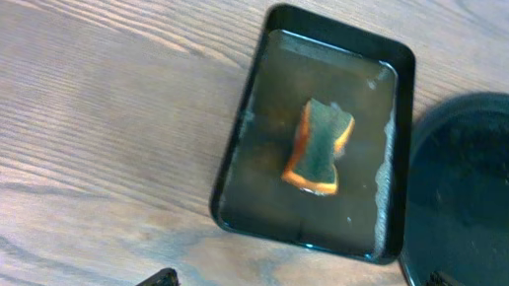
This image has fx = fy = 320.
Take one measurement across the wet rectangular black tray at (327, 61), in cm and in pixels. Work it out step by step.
Actual size ~ 19.1 cm
Edge pixels: (238, 113), (408, 151)
Size in the image = sqrt((408 - 238)**2 + (151 - 113)**2) = 174 px
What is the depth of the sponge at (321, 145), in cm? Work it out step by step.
Actual size ~ 9.2 cm
Edge pixels: (307, 190), (333, 109)
Size in the image = sqrt((333 - 307)**2 + (190 - 109)**2) = 85 px
Depth = focal length * actual size / size in the image = 320 * 9.2 / 85 = 34.6 cm
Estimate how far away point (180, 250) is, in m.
0.296
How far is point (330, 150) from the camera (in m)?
0.330
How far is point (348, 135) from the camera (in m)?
0.372
